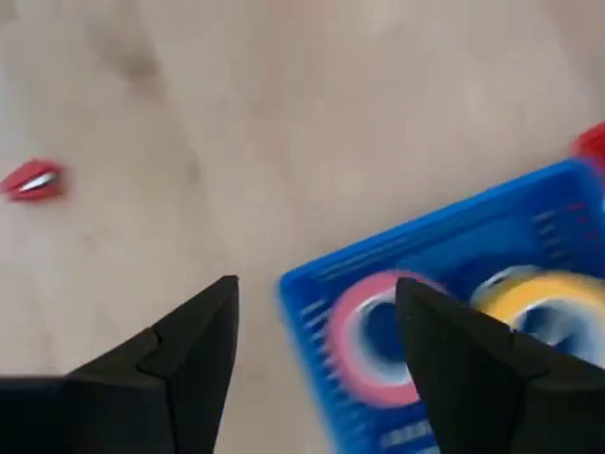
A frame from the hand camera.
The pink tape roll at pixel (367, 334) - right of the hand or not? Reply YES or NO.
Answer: YES
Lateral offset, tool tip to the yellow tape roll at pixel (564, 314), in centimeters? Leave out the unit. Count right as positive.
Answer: +11.5
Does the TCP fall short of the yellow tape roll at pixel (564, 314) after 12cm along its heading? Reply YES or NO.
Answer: NO
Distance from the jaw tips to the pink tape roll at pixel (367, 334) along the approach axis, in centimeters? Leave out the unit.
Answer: 7.4
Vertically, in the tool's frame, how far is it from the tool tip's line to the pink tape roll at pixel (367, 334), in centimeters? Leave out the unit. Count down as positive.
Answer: +6.5
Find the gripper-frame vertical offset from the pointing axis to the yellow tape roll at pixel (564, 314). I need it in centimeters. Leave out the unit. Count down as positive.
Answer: +4.5
